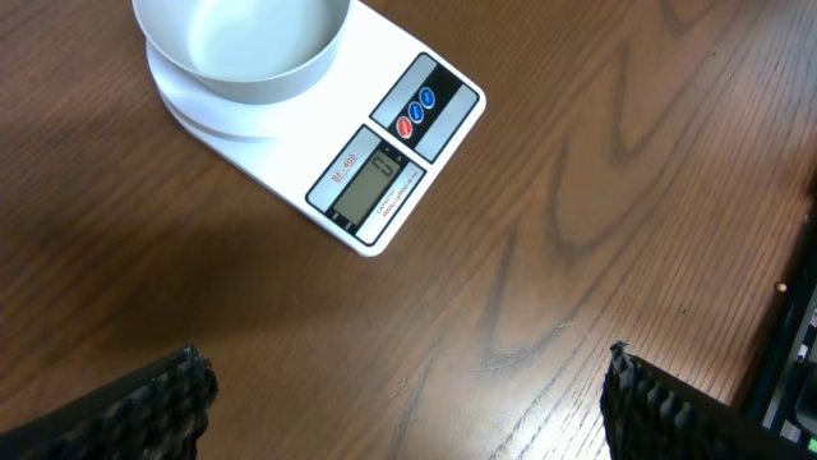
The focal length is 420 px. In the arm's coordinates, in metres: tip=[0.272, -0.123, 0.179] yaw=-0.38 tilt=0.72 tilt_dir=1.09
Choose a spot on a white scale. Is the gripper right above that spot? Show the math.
White scale: pixel (347, 147)
Where the gripper would land: (385, 352)
Gap right in the picture ≈ -0.030 m
Gap up in the picture ≈ 0.134 m
Picture right, in the arm's axes = (cos(yaw), sin(yaw)) = (cos(-0.38), sin(-0.38)) = (0.929, -0.371)
Picture up, in the arm's axes = (-sin(yaw), cos(yaw)) = (0.371, 0.929)
Move = gap right × picture right + gap up × picture up = -0.030 × (0.929, -0.371) + 0.134 × (0.371, 0.929) = (0.022, 0.136) m
Target = tip + move = (0.272, -0.123) + (0.022, 0.136) = (0.294, 0.013) m
Distance to move = √(0.022² + 0.136²) = 0.138 m
Lined up (within 0.02 m)? 0.138 ≥ 0.02, so no
